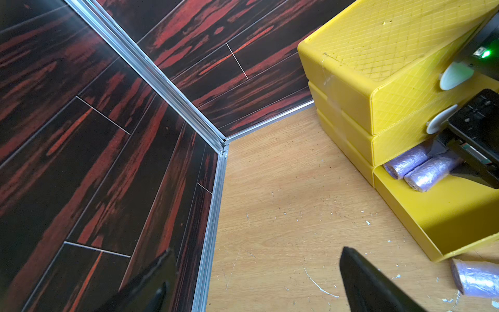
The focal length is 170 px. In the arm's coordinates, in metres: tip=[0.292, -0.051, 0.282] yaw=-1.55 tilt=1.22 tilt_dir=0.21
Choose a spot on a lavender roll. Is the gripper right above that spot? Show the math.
Lavender roll: pixel (434, 170)
Where the gripper would land: (334, 297)
Gap right in the image ~ 0.191 m
Gap up in the image ~ 0.133 m
Image right, in the arm's axes = (cos(yaw), sin(yaw)) = (cos(-1.55), sin(-1.55)) = (0.021, -1.000)
Image up, in the arm's axes = (-sin(yaw), cos(yaw)) = (1.000, 0.021)
Move = gap right * image right + gap up * image up = 0.191 * (0.021, -1.000) + 0.133 * (1.000, 0.021) = (0.137, -0.188) m
Target = tip + move = (0.292, -0.051) + (0.137, -0.188) = (0.429, -0.239) m
Length of the move = sqrt(0.137**2 + (-0.188)**2) = 0.233 m
Lined up (within 0.02 m)? 0.233 >= 0.02, so no
